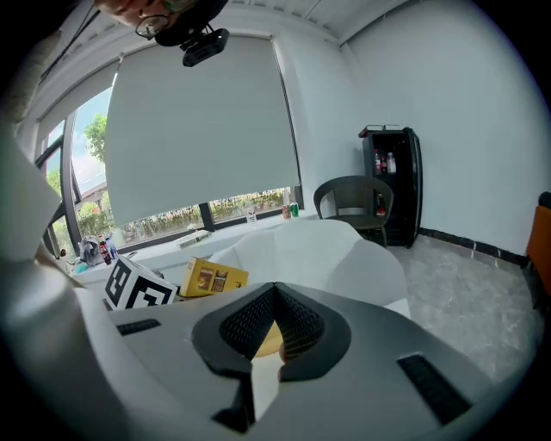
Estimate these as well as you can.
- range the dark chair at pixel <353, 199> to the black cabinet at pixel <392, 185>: 18.1 inches
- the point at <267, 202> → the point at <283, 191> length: 8.4 inches
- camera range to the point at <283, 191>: 52.7 inches
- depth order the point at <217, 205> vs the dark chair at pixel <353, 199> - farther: The point at <217, 205>
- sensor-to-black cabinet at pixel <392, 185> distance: 36.3 inches
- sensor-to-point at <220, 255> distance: 26.7 inches
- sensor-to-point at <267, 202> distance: 51.2 inches
